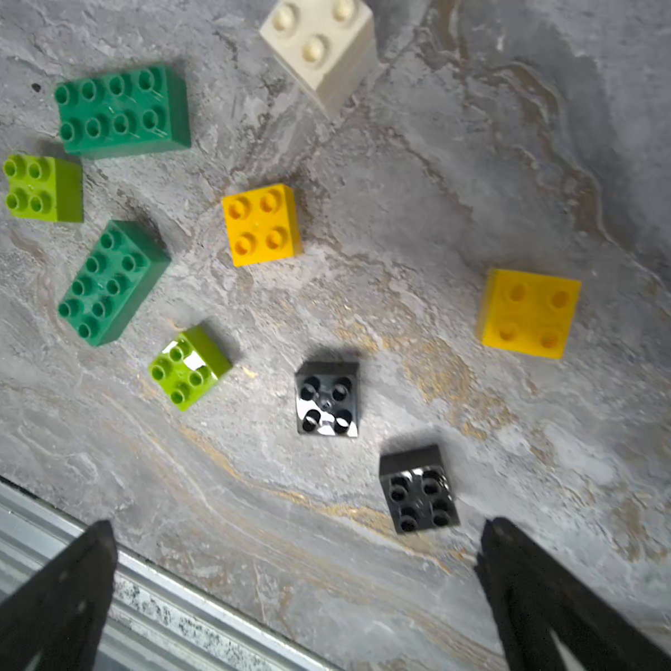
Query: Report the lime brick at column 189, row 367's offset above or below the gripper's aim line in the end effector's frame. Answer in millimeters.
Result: The gripper's vertical error to the lime brick at column 189, row 367, expressed in its own frame, is 20 mm down.
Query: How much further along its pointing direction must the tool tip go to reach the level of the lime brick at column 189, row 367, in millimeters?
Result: About 109 mm along the axis.
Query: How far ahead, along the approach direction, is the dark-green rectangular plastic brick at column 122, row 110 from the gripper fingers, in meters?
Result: Roughly 0.148 m.
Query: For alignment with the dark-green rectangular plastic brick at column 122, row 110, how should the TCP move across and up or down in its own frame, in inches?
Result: Move the gripper 3.6 in left and 3.7 in up.
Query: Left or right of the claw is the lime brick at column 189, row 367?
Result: The lime brick at column 189, row 367? left.
